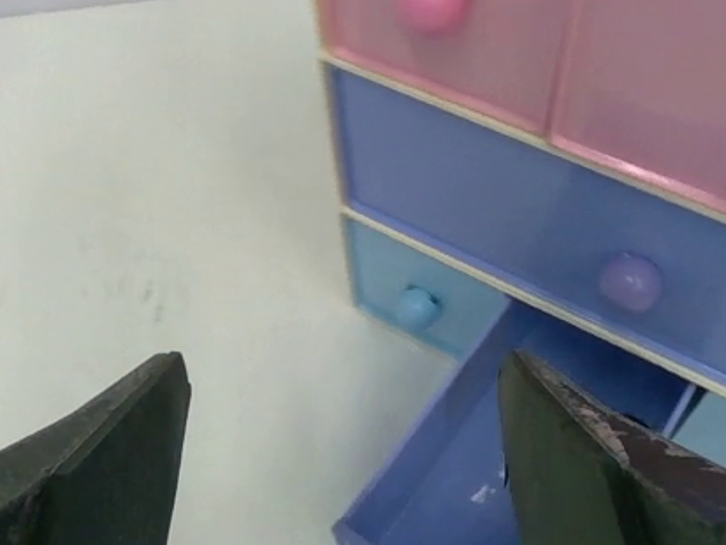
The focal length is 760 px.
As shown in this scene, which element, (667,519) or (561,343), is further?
(561,343)

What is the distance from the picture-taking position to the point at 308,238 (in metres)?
0.40

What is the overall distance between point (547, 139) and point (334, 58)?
2.84 inches

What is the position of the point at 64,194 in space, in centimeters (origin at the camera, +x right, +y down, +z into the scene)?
(-17.0, -4.5, 42.8)

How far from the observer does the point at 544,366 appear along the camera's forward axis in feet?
0.43

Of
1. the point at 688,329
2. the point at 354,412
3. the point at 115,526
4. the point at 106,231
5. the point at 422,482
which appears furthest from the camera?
the point at 106,231

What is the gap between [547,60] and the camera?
197mm

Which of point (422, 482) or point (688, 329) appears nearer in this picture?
point (688, 329)

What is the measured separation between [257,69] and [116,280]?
0.17 metres

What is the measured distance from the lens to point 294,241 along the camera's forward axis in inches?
15.82

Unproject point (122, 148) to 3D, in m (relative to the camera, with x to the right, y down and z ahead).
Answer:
(-0.142, -0.073, 0.444)

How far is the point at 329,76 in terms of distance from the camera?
250 mm

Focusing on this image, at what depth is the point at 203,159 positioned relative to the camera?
1.432 feet

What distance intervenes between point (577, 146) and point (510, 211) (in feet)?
0.15

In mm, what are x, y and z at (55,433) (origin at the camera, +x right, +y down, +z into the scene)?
(-41, 22, 101)

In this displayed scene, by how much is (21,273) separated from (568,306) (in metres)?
0.28

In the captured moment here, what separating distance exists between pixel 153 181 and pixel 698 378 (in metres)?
0.30

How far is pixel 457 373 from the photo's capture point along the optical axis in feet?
0.91

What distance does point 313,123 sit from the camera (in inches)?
17.60

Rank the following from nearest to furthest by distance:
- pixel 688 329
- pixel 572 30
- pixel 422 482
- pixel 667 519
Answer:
pixel 667 519, pixel 572 30, pixel 688 329, pixel 422 482

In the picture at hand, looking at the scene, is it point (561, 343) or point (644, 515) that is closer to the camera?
point (644, 515)

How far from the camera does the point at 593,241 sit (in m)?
0.24
